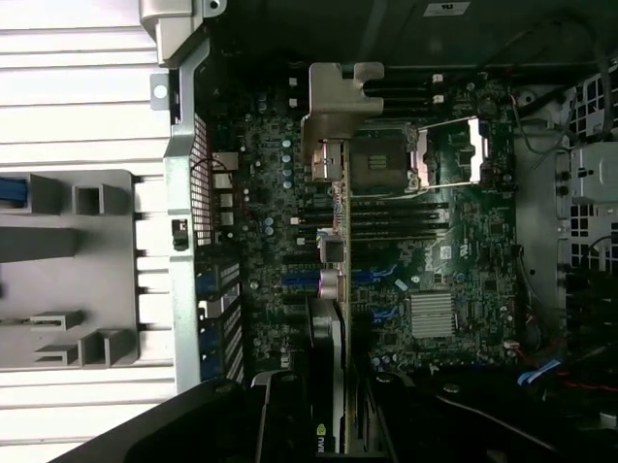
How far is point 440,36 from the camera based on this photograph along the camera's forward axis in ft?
1.068

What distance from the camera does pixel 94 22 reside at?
1.330 feet

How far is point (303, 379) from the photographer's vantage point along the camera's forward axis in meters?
0.110

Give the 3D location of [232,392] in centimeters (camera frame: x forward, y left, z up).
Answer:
(9.7, 2.0, -4.1)

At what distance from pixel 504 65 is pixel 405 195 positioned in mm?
161

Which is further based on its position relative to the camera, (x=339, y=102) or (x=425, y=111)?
(x=425, y=111)

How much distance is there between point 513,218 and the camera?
393mm

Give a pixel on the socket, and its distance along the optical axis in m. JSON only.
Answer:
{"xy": [387, 158], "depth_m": 0.389}

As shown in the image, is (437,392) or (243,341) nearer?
(437,392)

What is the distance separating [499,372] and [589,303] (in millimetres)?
115

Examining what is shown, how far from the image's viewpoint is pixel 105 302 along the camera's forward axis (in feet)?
1.319

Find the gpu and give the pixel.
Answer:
(338, 318)

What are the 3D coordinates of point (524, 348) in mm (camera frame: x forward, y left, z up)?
(389, -222, -121)

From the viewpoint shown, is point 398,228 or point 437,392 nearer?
point 437,392

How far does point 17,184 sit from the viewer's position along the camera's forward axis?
13.85 inches

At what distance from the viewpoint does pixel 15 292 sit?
399 millimetres

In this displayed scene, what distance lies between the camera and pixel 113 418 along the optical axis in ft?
1.331

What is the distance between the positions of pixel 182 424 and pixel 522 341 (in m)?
0.406

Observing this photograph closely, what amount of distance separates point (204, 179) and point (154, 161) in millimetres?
103
